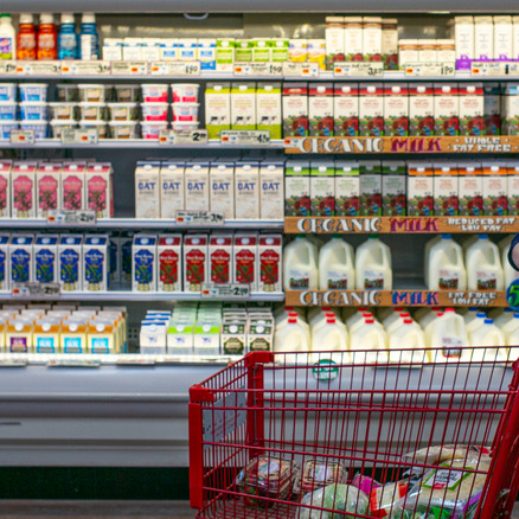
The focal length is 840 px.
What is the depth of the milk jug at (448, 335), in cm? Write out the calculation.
Endpoints: (448, 307), (448, 362)
Physical span ≈ 25.2 cm
Span in the image = 362 - 307 = 55 px
Depth = focal length * physical span / span in the image = 840 * 25.2 / 55 = 384.9 cm
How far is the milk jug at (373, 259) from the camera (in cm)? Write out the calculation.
Endpoints: (373, 235), (373, 289)
Physical span ≈ 25.7 cm
Span in the image = 289 - 235 = 54 px
Depth = focal length * physical span / span in the image = 840 * 25.7 / 54 = 399.8 cm
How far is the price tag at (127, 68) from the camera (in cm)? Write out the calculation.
Endpoints: (110, 67), (148, 67)
Physical span ≈ 16.9 cm
Span in the image = 148 - 110 = 38 px
Depth = focal length * physical span / span in the image = 840 * 16.9 / 38 = 373.6 cm
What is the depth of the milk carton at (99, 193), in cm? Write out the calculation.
Endpoints: (99, 162), (99, 218)
Physical span ≈ 25.8 cm
Span in the image = 218 - 162 = 56 px
Depth = focal length * physical span / span in the image = 840 * 25.8 / 56 = 387.0 cm
